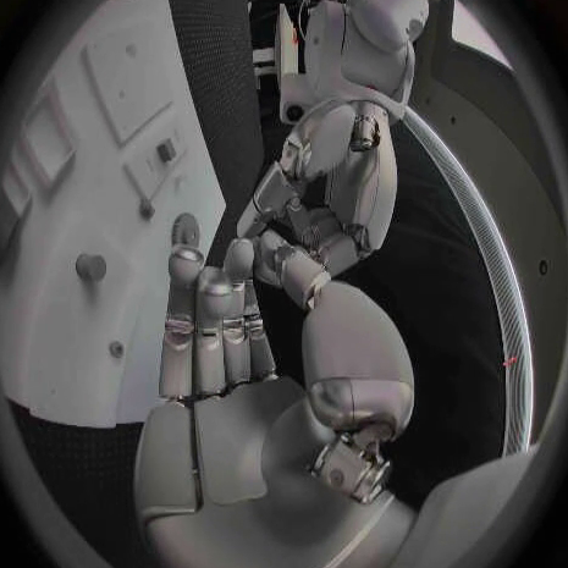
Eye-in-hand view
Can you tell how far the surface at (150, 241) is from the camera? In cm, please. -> 16.7 centimeters.
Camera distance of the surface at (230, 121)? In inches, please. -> 12.7 inches.
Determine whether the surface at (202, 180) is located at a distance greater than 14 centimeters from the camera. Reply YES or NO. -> YES.
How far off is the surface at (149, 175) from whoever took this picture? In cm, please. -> 14.6 centimeters.
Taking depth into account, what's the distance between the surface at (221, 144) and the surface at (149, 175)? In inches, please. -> 8.7 inches.
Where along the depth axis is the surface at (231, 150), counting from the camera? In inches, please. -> 14.2 inches.
